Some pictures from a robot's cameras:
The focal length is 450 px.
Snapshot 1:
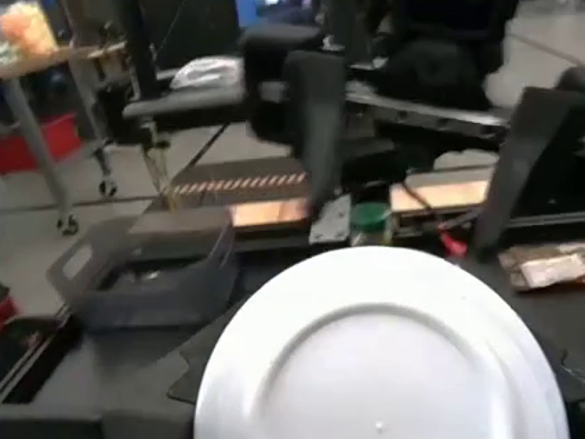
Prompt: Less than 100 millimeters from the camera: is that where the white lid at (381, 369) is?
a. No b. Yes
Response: b

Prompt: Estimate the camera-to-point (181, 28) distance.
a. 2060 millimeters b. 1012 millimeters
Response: b

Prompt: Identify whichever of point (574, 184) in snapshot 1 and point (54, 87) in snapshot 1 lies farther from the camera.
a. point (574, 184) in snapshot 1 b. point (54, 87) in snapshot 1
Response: b

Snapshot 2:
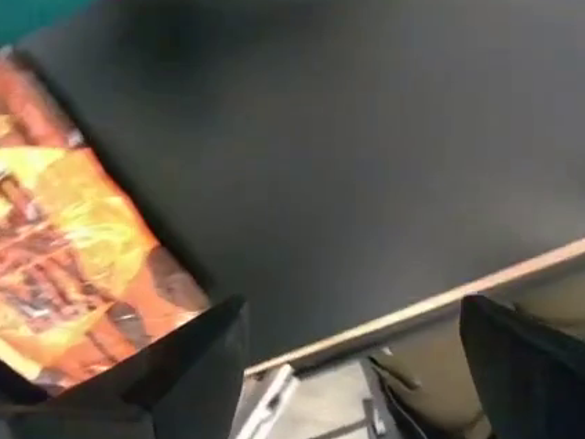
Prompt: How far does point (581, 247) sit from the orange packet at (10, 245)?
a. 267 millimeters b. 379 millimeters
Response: a

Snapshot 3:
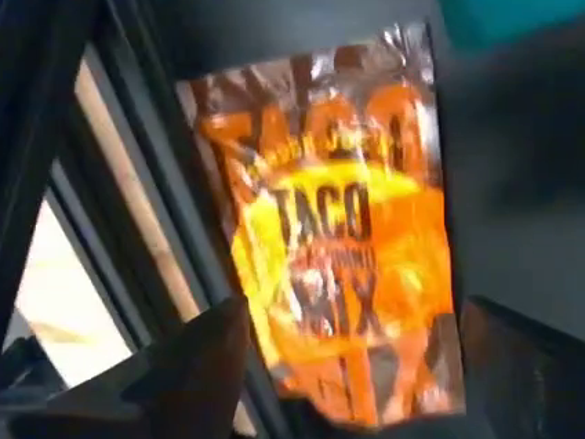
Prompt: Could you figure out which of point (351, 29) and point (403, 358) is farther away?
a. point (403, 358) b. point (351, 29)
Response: a

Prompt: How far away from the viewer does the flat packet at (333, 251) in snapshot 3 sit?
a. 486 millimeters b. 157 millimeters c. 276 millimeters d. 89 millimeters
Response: b

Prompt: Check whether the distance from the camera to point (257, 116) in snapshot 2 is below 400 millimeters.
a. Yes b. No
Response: a

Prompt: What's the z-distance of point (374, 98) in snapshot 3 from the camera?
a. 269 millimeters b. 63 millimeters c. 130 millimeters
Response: c

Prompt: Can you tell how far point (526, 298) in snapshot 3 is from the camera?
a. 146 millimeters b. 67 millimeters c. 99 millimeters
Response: a

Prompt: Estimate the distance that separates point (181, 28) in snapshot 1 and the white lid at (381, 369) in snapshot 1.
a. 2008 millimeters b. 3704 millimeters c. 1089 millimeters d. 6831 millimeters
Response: c

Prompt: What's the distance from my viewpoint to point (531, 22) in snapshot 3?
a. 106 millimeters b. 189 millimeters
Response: a

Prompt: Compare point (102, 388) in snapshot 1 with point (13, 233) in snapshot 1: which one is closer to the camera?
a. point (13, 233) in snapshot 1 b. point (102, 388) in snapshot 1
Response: b

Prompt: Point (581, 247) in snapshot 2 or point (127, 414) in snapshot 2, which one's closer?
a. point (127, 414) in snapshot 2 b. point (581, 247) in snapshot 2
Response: a

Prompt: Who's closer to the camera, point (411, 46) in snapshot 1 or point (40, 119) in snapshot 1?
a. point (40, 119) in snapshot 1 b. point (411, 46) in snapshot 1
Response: b

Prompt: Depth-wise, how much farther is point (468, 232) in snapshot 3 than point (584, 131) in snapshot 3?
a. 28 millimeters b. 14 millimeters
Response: a

